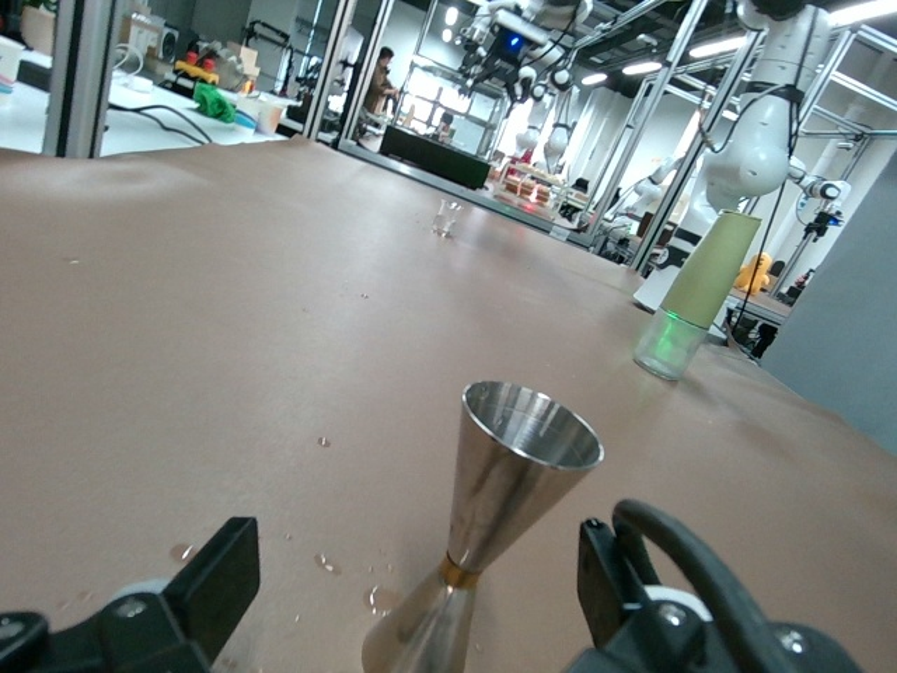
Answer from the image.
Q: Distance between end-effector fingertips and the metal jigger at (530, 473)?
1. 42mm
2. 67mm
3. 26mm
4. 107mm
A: 1
